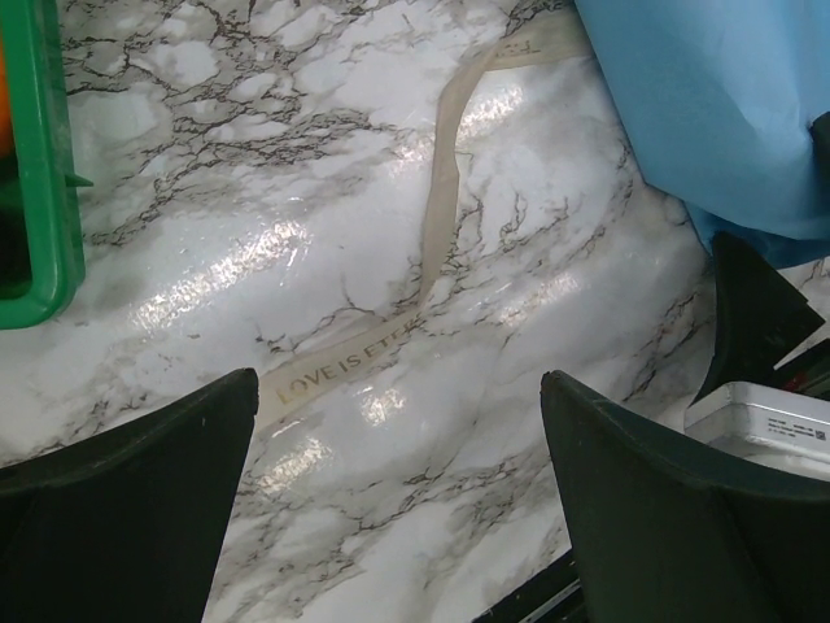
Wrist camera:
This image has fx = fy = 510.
<question>Turning the photo 90 degrees so its left edge becomes the bottom, would the beige ribbon near <554, 38> be below or above the gripper?
A. below
B. above</question>
<answer>B</answer>
<question>To bring the beige ribbon near <554, 38> and the gripper together by moving only the gripper, which way should it go in the camera view: left or right?
A. left
B. right</question>
<answer>B</answer>
<question>If one arm comes in from the left edge of the photo and another from the right, which arm is nearer to the blue paper near <719, 83>, left or right?
A. left
B. right</question>
<answer>B</answer>
